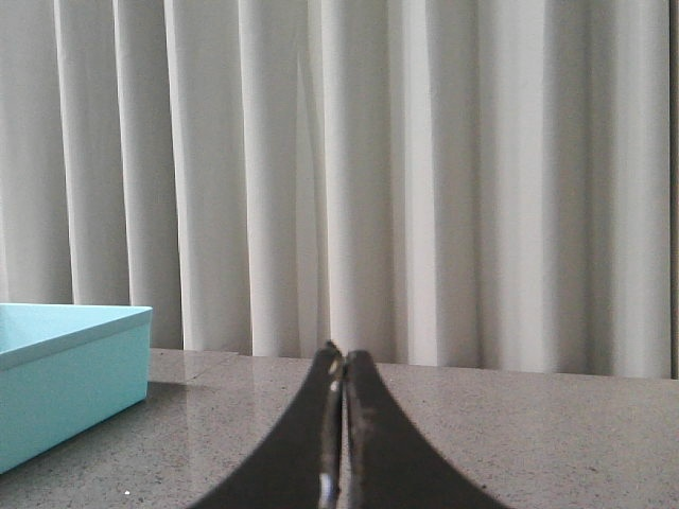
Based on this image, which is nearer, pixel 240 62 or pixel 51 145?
pixel 240 62

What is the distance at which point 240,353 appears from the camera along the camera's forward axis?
79.0cm

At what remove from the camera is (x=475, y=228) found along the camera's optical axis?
0.674m

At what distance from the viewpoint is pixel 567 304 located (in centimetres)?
63.8

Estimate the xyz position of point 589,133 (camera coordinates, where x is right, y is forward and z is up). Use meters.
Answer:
(0.294, 0.628, 0.132)

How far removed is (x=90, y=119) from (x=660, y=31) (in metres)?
0.760

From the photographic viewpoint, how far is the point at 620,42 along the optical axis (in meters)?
0.603

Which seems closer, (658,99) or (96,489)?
(96,489)

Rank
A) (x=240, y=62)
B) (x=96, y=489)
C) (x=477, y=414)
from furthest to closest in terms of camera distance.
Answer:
(x=240, y=62)
(x=477, y=414)
(x=96, y=489)

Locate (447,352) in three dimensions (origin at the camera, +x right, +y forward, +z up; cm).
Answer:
(13.4, 67.6, -14.2)

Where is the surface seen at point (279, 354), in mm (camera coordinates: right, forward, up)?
(-93, 755, -162)

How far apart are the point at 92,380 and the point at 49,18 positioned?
607 millimetres

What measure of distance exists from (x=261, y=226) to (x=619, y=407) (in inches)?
18.81

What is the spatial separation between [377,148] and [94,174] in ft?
1.430

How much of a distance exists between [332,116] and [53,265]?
20.73 inches

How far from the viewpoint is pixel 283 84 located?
27.87 inches

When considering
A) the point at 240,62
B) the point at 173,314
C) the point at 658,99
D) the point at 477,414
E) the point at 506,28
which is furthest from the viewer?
the point at 173,314

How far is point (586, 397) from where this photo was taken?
0.563 meters

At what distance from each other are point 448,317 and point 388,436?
2.012ft

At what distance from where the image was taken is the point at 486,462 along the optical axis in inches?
16.75

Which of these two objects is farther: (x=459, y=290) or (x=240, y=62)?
(x=240, y=62)

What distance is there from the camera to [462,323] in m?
0.678

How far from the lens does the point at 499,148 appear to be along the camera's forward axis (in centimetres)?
65.5
